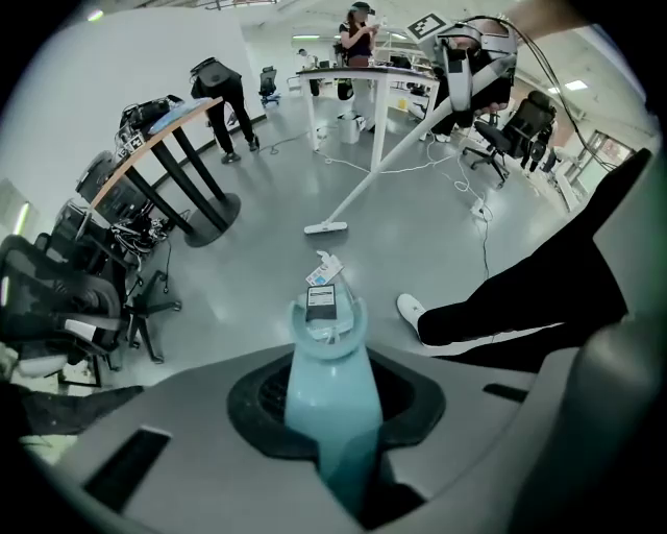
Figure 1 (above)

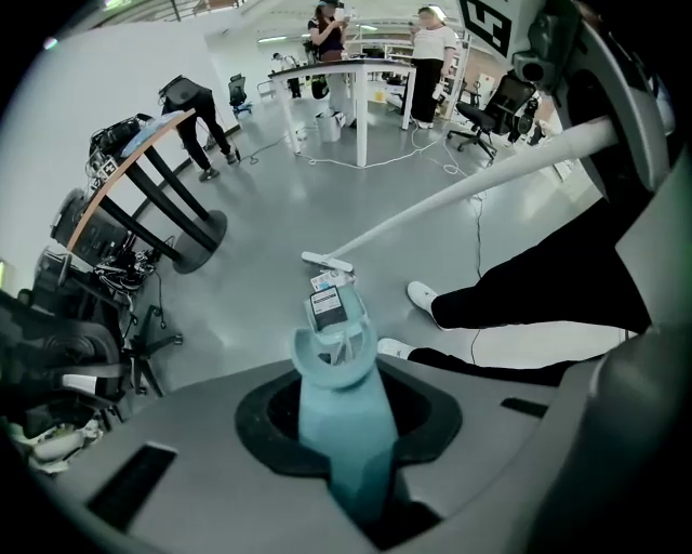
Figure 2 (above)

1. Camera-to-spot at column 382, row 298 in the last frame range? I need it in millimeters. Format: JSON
{"estimate_mm": 754}
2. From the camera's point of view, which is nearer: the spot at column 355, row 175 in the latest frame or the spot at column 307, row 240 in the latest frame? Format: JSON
{"estimate": "spot at column 307, row 240 in the latest frame"}
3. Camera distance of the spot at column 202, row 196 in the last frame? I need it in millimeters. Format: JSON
{"estimate_mm": 1243}
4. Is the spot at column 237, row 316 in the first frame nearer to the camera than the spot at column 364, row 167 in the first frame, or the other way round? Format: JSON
{"estimate": "spot at column 237, row 316 in the first frame"}
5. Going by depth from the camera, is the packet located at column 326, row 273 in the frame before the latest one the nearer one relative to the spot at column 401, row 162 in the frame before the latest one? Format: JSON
{"estimate": true}
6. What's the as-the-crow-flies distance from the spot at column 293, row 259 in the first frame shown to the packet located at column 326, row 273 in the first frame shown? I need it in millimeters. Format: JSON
{"estimate_mm": 213}
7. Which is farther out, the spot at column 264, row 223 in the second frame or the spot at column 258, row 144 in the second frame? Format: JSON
{"estimate": "spot at column 258, row 144 in the second frame"}
